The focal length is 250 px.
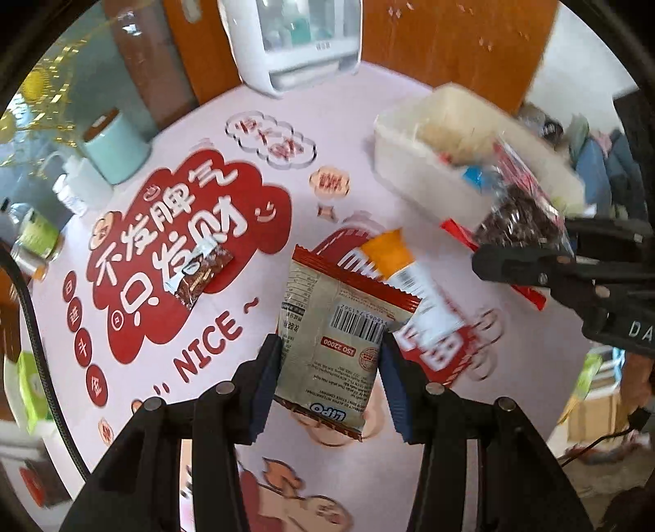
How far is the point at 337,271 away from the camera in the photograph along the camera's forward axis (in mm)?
119

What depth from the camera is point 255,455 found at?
19.5cm

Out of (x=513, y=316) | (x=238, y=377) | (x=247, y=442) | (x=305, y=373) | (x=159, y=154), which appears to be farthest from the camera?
(x=159, y=154)

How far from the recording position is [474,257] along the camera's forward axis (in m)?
0.108

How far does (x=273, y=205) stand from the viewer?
0.986 ft

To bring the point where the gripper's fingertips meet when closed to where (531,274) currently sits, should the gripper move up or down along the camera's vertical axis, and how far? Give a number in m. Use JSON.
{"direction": "up", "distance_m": 0.036}

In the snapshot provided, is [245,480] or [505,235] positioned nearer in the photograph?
[505,235]

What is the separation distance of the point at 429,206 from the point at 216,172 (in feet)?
0.991

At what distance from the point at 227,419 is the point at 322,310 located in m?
0.065

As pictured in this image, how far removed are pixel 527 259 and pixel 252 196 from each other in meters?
0.305

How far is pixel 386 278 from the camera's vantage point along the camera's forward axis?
0.821 feet

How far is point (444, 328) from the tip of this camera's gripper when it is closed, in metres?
0.152

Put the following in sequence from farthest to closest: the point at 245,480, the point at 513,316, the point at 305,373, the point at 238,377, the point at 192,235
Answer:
1. the point at 192,235
2. the point at 513,316
3. the point at 245,480
4. the point at 305,373
5. the point at 238,377

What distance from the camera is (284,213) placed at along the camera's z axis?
29.5cm

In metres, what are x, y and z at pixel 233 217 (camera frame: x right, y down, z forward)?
(-0.116, -0.075, 0.296)

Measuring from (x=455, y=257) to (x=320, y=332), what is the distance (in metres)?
0.225

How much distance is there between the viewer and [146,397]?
0.695 ft

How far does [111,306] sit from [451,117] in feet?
2.035

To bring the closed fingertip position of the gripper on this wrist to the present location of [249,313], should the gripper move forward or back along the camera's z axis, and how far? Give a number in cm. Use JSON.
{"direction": "forward", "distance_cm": 12.0}

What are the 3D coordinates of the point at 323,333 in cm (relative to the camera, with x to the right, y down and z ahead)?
(-0.1, 2.5, 11.2)

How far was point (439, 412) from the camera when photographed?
6.1 centimetres

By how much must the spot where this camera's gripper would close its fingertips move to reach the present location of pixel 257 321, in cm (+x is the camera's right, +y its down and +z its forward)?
(-6.9, 0.9, 11.6)

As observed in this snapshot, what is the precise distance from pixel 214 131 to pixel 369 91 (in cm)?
31.9

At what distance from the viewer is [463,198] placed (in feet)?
0.717

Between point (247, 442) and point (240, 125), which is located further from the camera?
point (240, 125)

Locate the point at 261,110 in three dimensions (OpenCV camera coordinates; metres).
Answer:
(-0.121, -0.316, 0.391)
